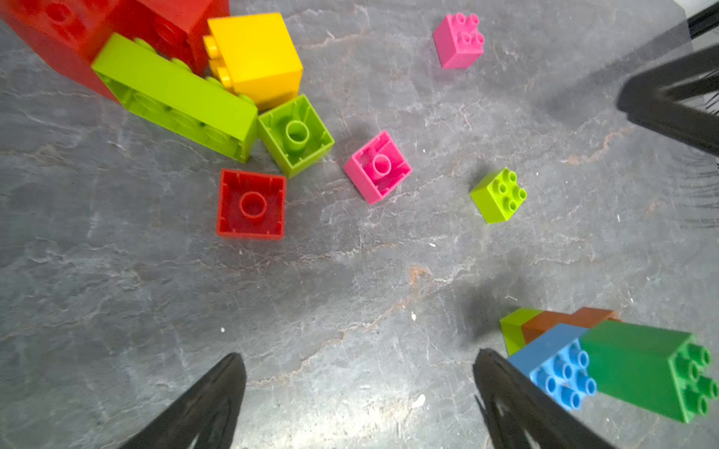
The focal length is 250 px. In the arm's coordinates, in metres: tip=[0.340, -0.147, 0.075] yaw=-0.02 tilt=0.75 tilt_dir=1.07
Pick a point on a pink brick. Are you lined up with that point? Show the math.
Pink brick: pixel (458, 38)
Spot straight below the gripper: (314, 331)
Error right in the picture ≈ 0.107 m
Error up in the picture ≈ 0.213 m
Picture right, in the arm's axes = (cos(yaw), sin(yaw)) = (cos(-0.02), sin(-0.02)) = (1.000, -0.020)
Picture up, in the arm's axes = (-sin(yaw), cos(yaw)) = (0.020, 1.000)
Move = error right × picture right + error up × picture up = 0.107 × (1.000, -0.020) + 0.213 × (0.020, 1.000) = (0.111, 0.211) m
Target = tip + move = (0.340, -0.147) + (0.111, 0.211) = (0.451, 0.064) m
Distance to move = √(0.111² + 0.211²) = 0.238 m
Lined up (within 0.02 m)? 0.238 ≥ 0.02, so no
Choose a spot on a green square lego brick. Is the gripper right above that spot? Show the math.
Green square lego brick: pixel (498, 195)
Spot straight below the gripper: (314, 331)
Error right in the picture ≈ 0.140 m
Error up in the picture ≈ 0.091 m
Picture right, in the arm's axes = (cos(yaw), sin(yaw)) = (cos(-0.02), sin(-0.02)) = (1.000, -0.020)
Picture up, in the arm's axes = (-sin(yaw), cos(yaw)) = (0.020, 1.000)
Move = error right × picture right + error up × picture up = 0.140 × (1.000, -0.020) + 0.091 × (0.020, 1.000) = (0.142, 0.088) m
Target = tip + move = (0.340, -0.147) + (0.142, 0.088) = (0.482, -0.059) m
Distance to move = √(0.142² + 0.088²) = 0.167 m
Lined up (within 0.02 m)? 0.167 ≥ 0.02, so no
